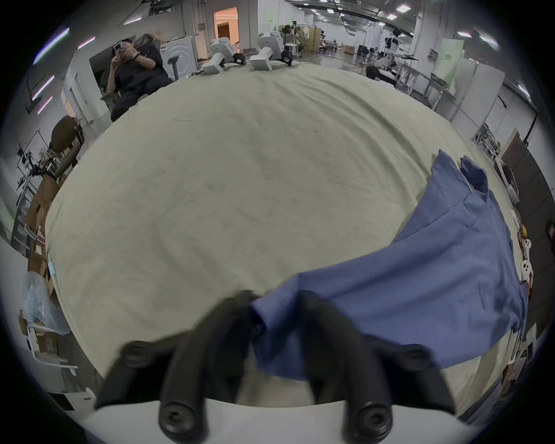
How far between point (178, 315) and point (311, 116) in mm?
300

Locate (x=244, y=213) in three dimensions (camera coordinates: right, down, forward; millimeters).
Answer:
(-29, -8, 140)

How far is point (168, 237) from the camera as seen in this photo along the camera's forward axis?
128mm

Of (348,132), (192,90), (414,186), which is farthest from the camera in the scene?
(192,90)

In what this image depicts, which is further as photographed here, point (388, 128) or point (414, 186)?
point (388, 128)

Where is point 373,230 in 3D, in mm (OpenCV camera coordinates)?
(87, 7, 133)

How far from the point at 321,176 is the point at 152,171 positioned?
210 millimetres

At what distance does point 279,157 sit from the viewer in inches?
6.76

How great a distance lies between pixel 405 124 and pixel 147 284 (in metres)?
0.52

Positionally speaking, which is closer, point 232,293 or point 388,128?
point 232,293

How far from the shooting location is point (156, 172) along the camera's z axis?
167 millimetres

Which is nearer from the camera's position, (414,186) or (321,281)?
(321,281)

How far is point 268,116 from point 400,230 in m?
0.23

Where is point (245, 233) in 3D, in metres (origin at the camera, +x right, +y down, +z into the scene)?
(-0.026, 0.009, 0.131)

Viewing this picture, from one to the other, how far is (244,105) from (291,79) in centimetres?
24.2

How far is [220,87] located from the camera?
319 millimetres

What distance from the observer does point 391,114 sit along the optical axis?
0.27 metres

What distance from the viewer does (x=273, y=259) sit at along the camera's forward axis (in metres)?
0.12

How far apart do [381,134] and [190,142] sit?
0.30 metres

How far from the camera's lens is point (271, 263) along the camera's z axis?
12.1 centimetres

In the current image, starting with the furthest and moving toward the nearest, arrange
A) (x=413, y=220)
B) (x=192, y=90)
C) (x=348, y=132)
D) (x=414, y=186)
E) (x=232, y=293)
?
1. (x=192, y=90)
2. (x=348, y=132)
3. (x=414, y=186)
4. (x=413, y=220)
5. (x=232, y=293)

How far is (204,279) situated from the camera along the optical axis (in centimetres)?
11.3

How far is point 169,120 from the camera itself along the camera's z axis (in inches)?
9.40
